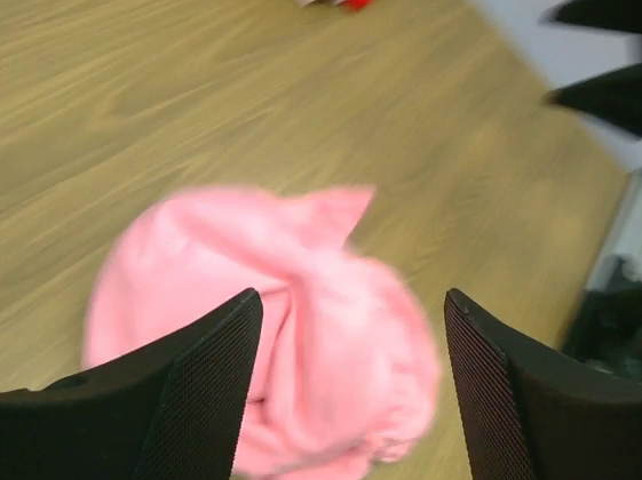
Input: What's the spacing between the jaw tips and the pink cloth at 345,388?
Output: 6.3 inches
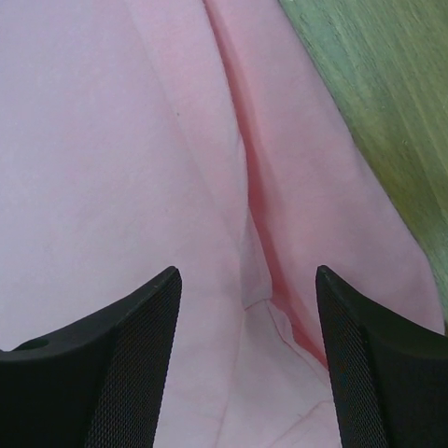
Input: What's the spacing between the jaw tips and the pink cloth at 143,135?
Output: 3.7 inches
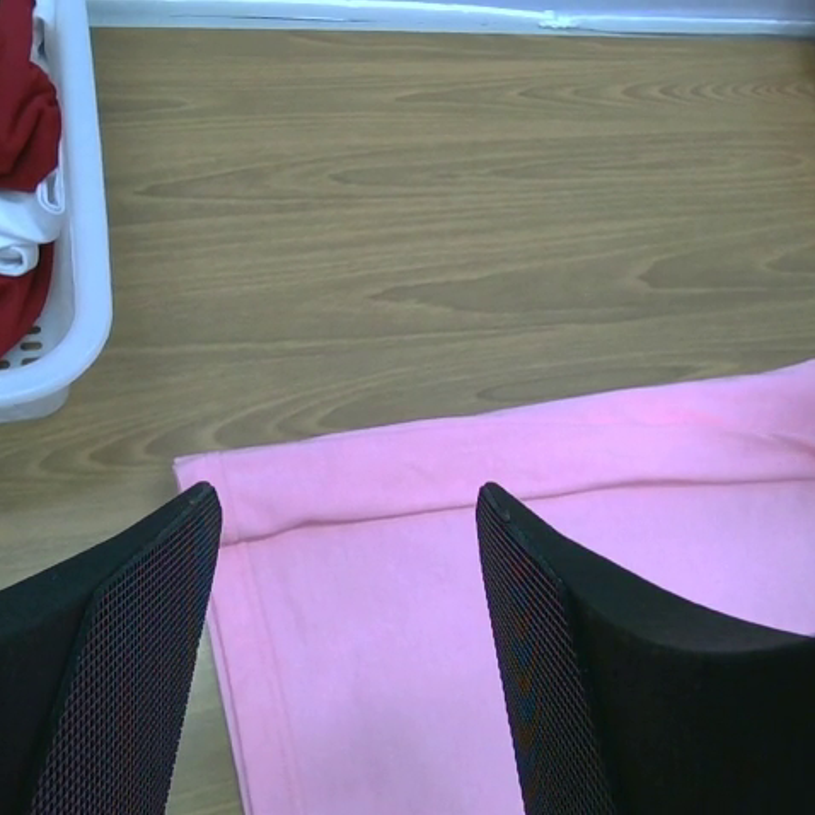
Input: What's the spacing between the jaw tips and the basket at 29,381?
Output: 6.0 inches
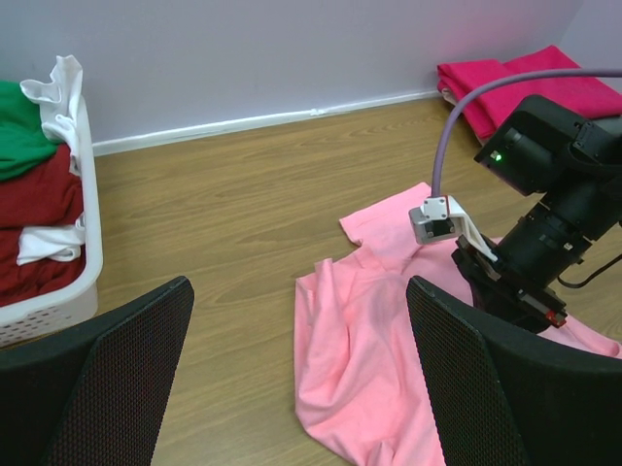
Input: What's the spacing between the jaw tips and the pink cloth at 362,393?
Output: 11.1 inches
